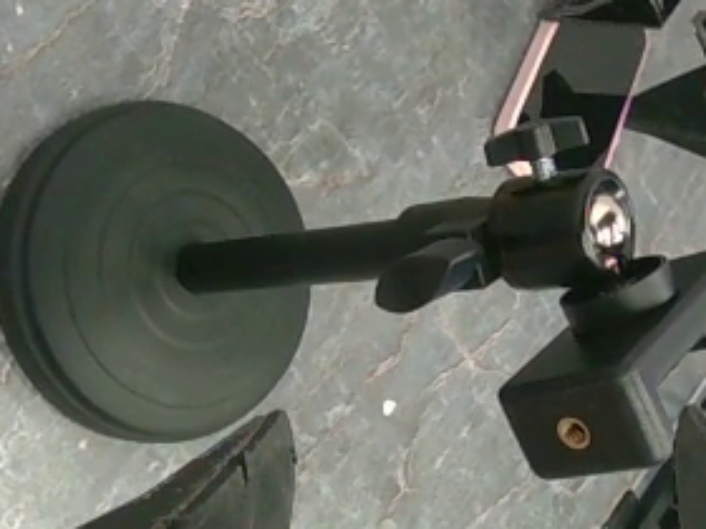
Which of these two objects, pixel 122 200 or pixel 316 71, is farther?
pixel 316 71

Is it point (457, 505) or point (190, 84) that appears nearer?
point (190, 84)

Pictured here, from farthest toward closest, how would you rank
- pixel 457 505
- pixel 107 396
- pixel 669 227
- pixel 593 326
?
pixel 669 227, pixel 457 505, pixel 107 396, pixel 593 326

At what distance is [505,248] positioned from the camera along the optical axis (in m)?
0.225

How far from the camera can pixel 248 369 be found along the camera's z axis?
1.139 ft

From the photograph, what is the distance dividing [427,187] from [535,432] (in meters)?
0.243

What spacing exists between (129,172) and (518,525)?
0.858 ft

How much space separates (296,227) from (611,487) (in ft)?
0.878

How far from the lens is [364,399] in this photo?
40.6cm

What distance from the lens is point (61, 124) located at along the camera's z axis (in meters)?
0.324

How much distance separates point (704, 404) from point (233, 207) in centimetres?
38.9

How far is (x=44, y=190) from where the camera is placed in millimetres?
305

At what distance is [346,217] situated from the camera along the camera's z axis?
1.334 feet

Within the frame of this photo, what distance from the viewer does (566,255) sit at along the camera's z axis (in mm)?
217

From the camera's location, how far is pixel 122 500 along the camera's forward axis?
329 mm

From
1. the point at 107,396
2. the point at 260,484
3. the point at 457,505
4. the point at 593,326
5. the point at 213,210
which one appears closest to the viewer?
the point at 260,484

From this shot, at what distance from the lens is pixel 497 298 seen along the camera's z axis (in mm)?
472

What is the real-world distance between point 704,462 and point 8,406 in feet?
0.776

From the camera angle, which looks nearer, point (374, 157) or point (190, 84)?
point (190, 84)

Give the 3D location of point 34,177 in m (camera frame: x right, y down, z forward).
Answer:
(-0.093, -0.025, 0.308)

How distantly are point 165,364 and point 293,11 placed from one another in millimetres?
153

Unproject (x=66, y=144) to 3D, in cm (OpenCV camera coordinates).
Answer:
(-8.5, -3.6, 31.4)

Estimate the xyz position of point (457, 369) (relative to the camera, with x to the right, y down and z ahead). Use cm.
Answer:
(4.8, 4.8, 44.7)
